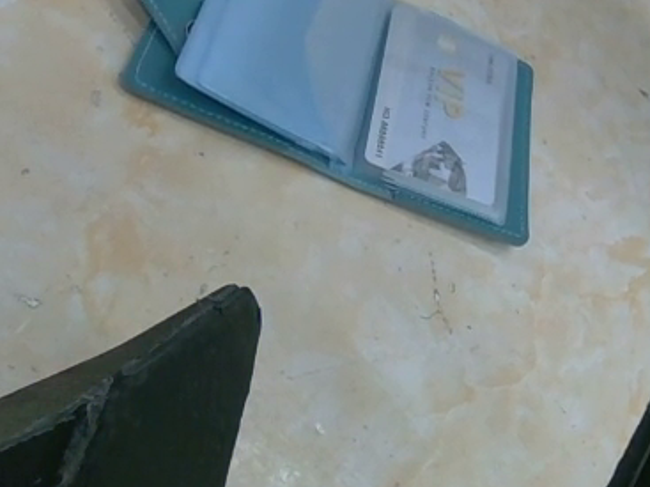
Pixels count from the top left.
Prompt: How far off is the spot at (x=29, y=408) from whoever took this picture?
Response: ~9.6 cm

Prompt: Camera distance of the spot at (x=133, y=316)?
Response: ~23.7 cm

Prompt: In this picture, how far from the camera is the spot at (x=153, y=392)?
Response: ~11.0 cm

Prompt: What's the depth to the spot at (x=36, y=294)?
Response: ~22.9 cm

